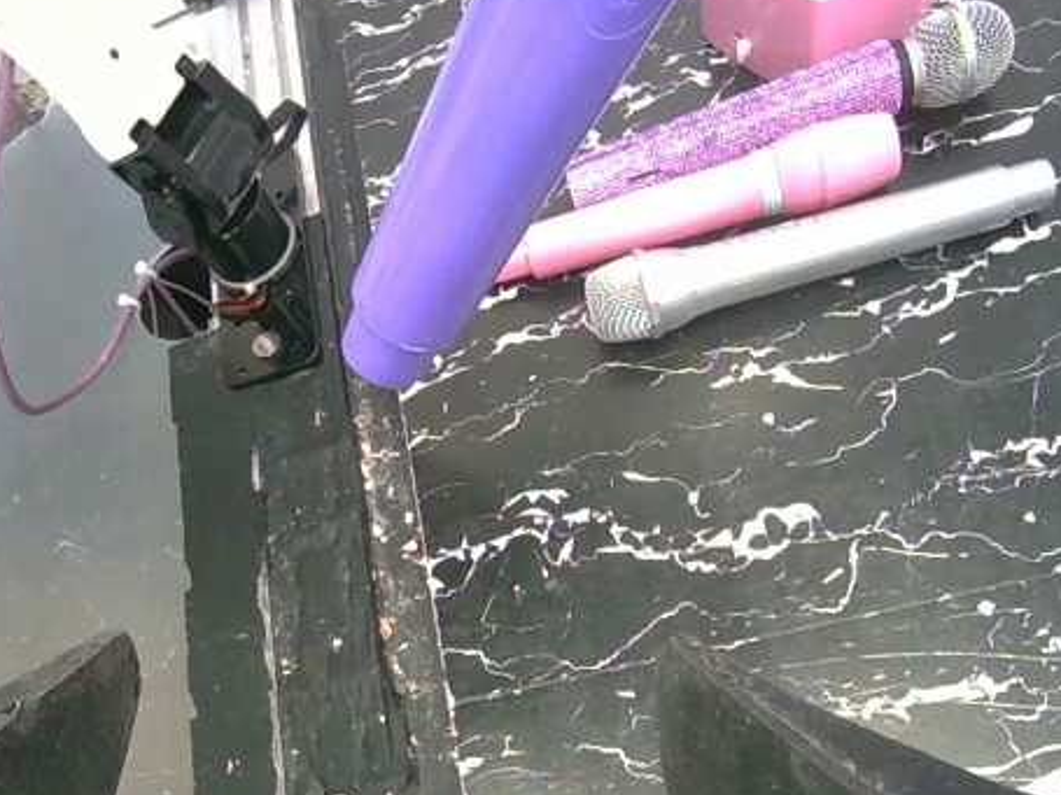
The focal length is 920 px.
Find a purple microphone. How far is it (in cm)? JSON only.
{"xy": [954, 52], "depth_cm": 47.2}
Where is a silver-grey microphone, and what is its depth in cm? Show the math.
Location: (644, 292)
Opposite edges: (588, 314), (1050, 166)
Size in pixels = sqrt((1050 - 588)^2 + (314 - 166)^2) = 485 px
Physical size ≈ 23.6 cm
Distance = focal length * physical size / size in pixels = 920 * 23.6 / 485 = 44.8 cm
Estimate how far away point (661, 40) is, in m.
0.597
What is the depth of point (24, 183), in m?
0.779
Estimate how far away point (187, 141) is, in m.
0.512
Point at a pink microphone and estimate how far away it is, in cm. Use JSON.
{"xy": [826, 164], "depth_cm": 47.9}
